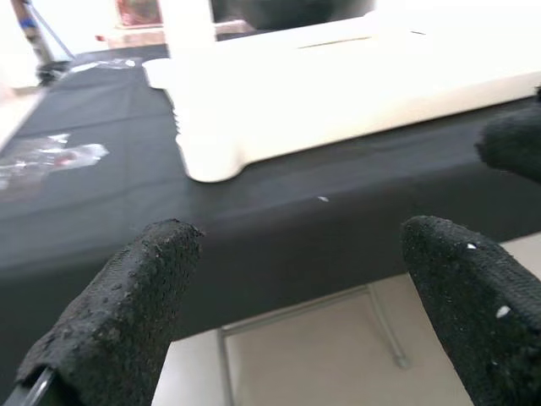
Operator: Can you tell how far the surface at (440, 271) is from the camera (mm)?
Robot: 80
Operator: What's the distance from my viewpoint to the surface at (500, 128) (mm)?
Robot: 129
Operator: The surface at (478, 278) is how far from the camera (mm)?
Robot: 67
